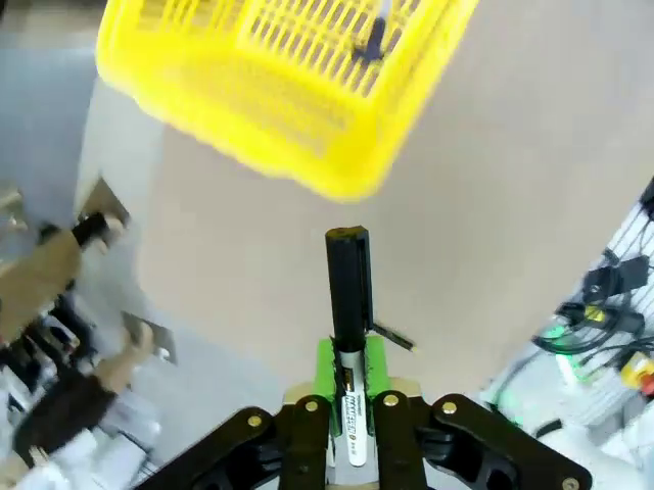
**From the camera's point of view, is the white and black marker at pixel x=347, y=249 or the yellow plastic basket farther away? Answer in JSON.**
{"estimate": "yellow plastic basket"}

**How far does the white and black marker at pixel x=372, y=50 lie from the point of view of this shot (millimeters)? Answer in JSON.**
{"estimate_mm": 357}

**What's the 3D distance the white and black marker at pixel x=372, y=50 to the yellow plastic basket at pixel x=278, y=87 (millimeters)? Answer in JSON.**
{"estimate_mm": 110}

